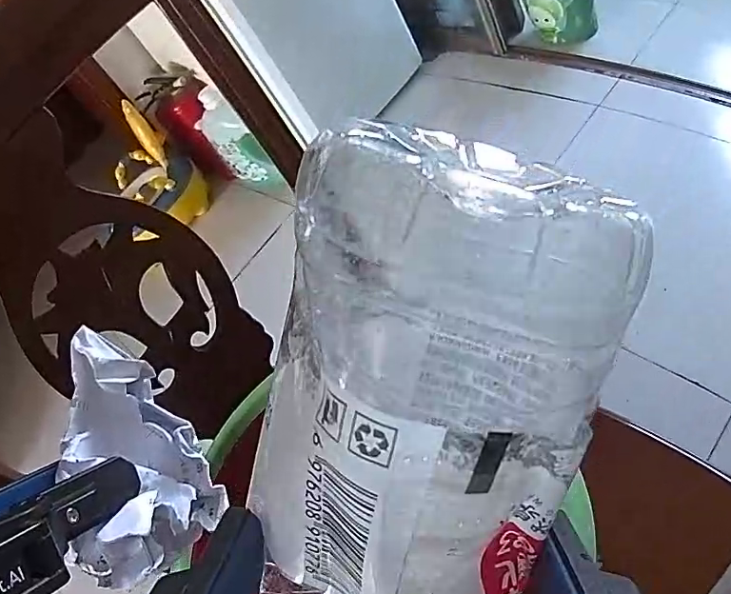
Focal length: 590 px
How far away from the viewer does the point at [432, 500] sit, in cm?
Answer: Around 9.1 centimetres.
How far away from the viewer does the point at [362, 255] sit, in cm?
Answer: Around 9.1 centimetres.
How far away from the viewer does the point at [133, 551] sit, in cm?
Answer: Around 18.2 centimetres.
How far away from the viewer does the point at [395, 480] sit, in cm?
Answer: Around 9.2 centimetres.
